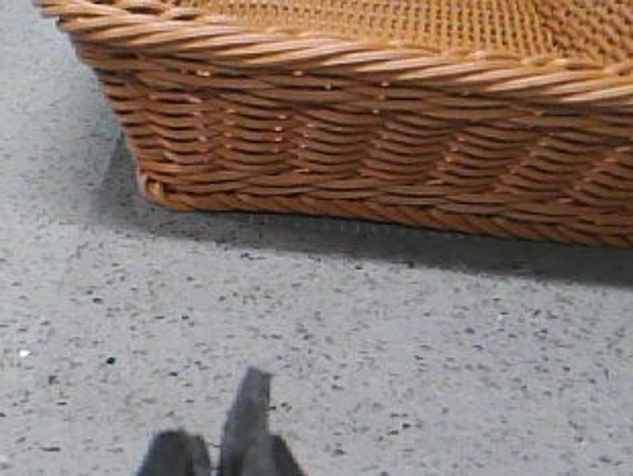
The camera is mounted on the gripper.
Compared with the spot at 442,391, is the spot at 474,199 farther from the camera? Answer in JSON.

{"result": true}

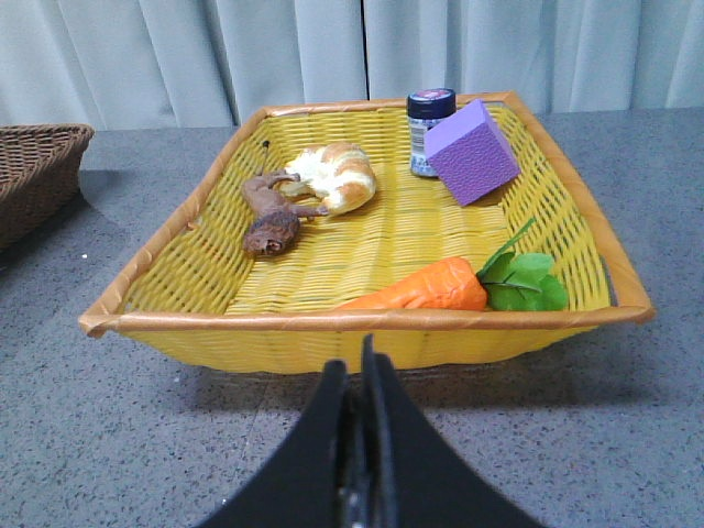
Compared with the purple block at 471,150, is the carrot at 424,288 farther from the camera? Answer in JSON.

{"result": false}

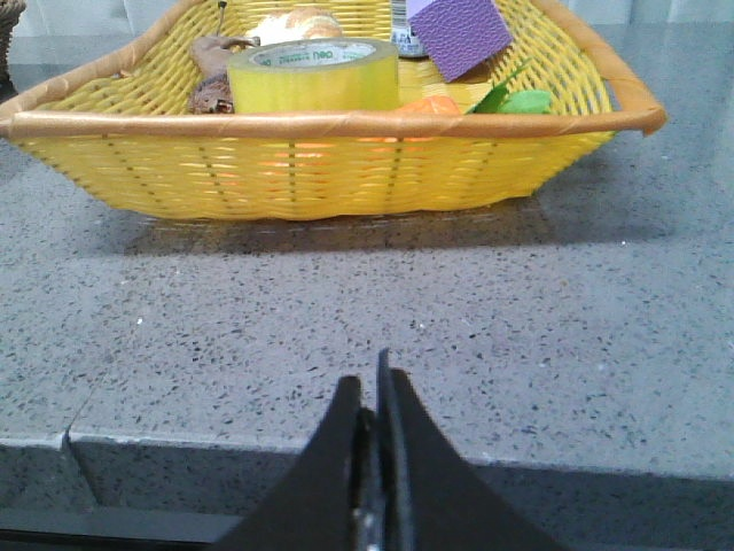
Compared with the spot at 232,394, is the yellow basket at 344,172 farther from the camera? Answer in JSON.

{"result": true}

